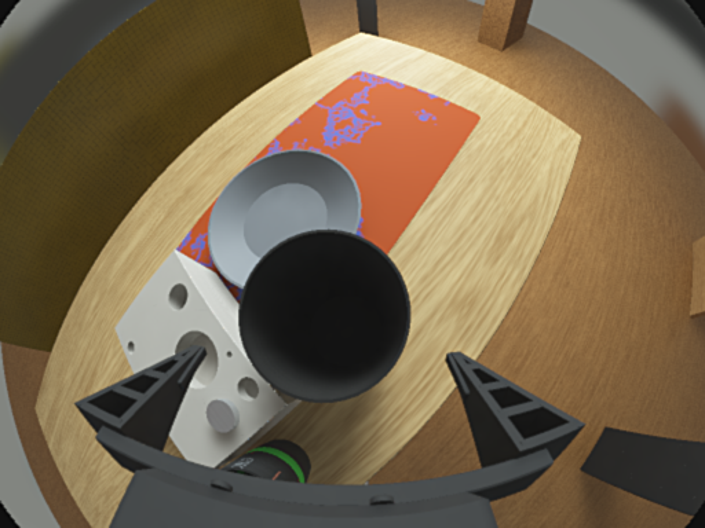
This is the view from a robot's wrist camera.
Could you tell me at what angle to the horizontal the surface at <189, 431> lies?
roughly 0 deg
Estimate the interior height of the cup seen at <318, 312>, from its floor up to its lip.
roughly 0.123 m
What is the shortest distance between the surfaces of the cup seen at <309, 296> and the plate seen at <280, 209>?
roughly 0.013 m
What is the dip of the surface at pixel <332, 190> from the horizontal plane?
roughly 28 deg
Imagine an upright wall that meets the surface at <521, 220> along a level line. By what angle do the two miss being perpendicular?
roughly 0 deg
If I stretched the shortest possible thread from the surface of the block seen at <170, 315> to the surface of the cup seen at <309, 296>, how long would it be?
roughly 0.020 m
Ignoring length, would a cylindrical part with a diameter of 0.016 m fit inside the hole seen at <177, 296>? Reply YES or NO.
YES
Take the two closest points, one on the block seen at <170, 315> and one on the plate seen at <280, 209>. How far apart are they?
roughly 0.012 m
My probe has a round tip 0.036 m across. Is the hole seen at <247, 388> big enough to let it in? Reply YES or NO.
NO
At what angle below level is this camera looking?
roughly 70 deg
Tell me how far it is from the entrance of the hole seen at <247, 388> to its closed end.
roughly 0.012 m
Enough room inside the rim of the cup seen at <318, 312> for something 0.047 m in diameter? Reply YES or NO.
YES
